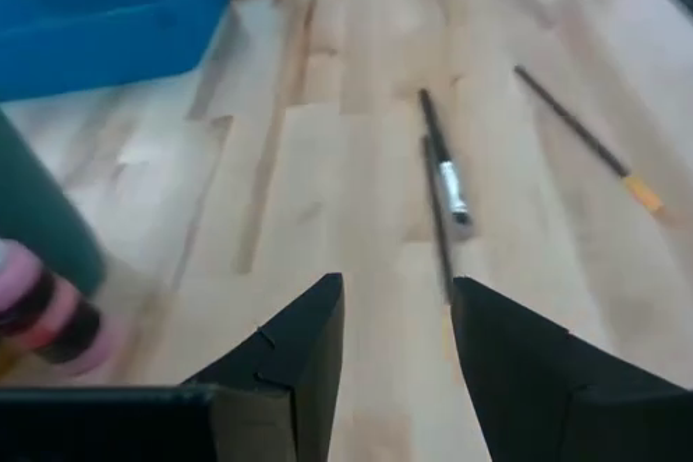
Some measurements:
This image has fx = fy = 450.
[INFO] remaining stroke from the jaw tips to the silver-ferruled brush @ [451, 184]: 163 millimeters
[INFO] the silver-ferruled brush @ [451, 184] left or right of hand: Right
